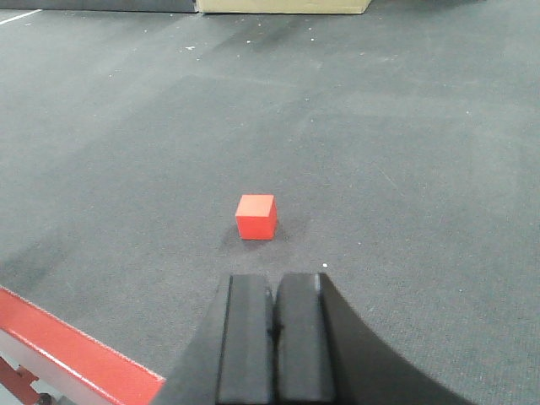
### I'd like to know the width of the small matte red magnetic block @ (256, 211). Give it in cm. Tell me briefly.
The width across the small matte red magnetic block @ (256, 211) works out to 4.4 cm.

